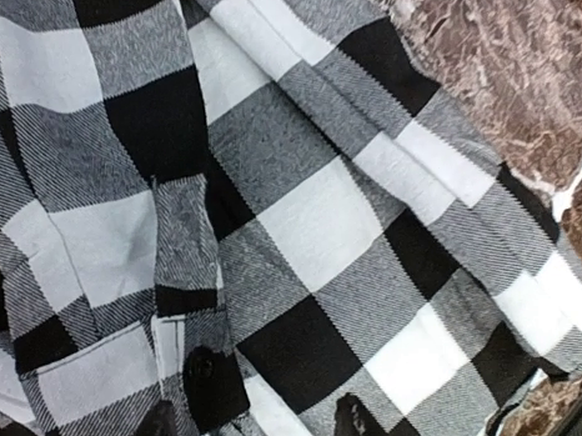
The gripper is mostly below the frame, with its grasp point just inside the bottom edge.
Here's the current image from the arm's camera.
> I'm trying to aim at the cloth at pixel (165, 170) — tell me the sideways and up/down shift. (Unit: inches)
Translate 1.2 inches to the left and 1.4 inches up.
> What's the approach-axis offset to the cloth at pixel (165, 170) from the fingertips in inches?
Close to 2.8 inches.
